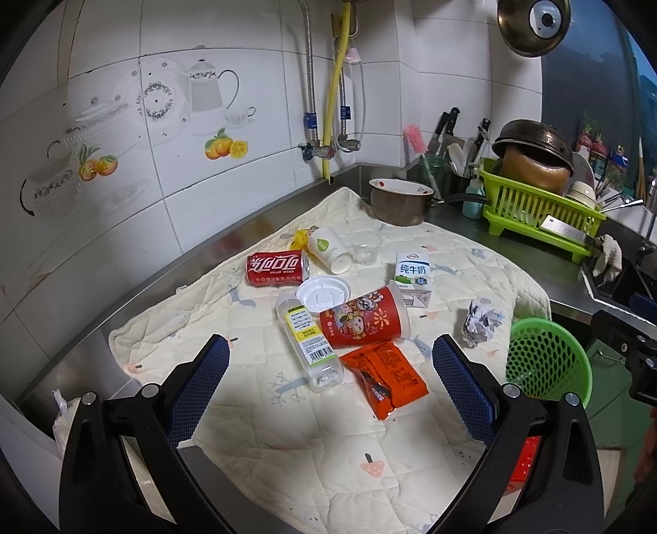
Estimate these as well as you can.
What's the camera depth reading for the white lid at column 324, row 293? It's roughly 0.456 m from the lens.
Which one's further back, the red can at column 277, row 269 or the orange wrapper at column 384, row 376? The red can is deeper.
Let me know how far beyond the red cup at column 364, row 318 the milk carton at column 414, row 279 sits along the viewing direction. by 0.085 m
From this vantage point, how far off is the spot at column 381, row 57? Around 0.559 m.
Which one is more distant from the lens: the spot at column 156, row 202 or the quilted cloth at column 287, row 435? The spot at column 156, row 202 lies farther out.
